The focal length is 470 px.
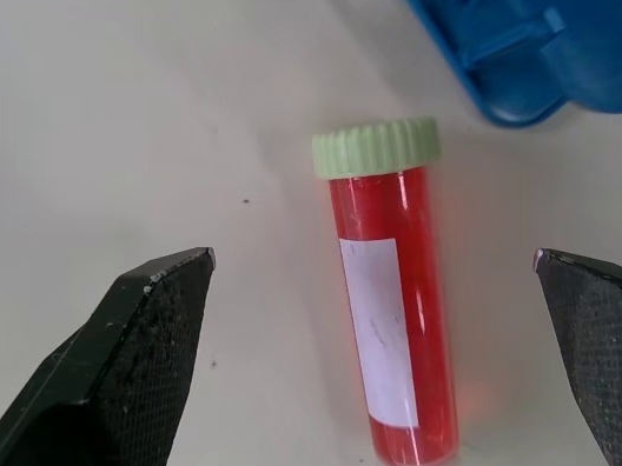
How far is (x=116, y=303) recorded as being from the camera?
71 mm

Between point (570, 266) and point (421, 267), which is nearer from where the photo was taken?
point (570, 266)

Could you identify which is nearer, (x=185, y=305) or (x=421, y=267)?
(x=185, y=305)

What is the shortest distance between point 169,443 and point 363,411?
10.9cm

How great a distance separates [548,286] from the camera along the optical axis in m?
0.094

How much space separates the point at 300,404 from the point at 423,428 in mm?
44

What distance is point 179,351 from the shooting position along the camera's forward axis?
0.271 ft

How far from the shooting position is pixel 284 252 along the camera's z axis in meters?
0.160

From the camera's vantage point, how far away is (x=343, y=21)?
0.148 m

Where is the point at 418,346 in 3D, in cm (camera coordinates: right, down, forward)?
(3.4, 3.6, 14.6)

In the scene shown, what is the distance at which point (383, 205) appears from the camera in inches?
5.35

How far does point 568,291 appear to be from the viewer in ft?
0.283

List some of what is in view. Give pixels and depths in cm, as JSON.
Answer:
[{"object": "red tube", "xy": [390, 323], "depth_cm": 14.4}, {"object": "blue rack", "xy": [554, 27], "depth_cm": 9.4}]

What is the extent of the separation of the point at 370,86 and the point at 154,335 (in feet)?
0.368

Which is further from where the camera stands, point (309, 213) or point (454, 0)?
point (309, 213)

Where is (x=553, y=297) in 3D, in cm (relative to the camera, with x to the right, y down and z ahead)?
(5.0, 1.3, 9.3)

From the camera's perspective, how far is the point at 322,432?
171 millimetres
